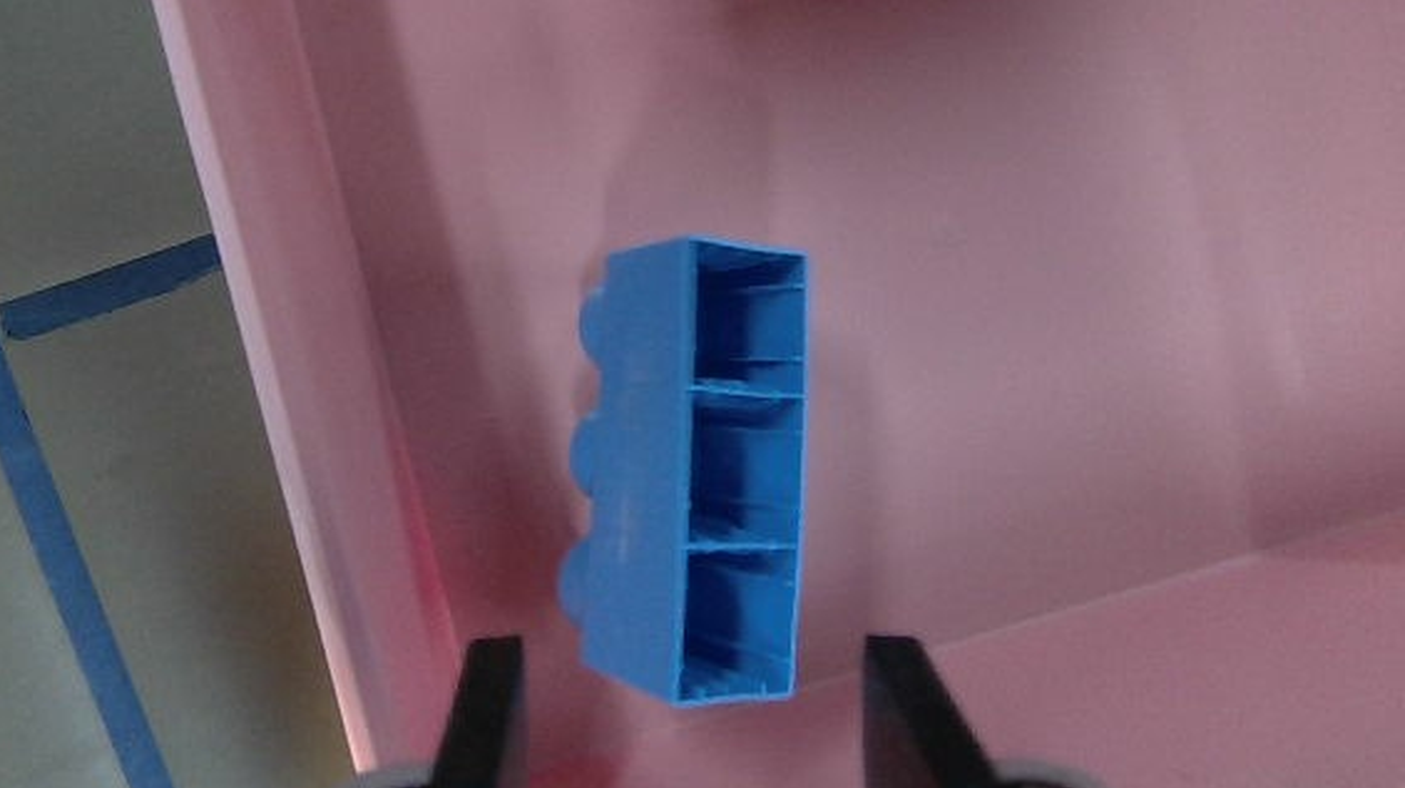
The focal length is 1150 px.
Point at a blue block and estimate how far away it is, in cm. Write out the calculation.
Pixel: (685, 580)
Opposite edges: (676, 704), (690, 240)
Span in pixels = √((690 - 676)² + (704 - 240)²) = 464 px
Actual span ≈ 9.8 cm
Distance from the camera = focal length · actual span / span in pixels = 1150 · 9.8 / 464 = 24.3 cm
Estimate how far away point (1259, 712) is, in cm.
25.7
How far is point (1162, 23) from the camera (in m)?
0.313
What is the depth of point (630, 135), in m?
0.297
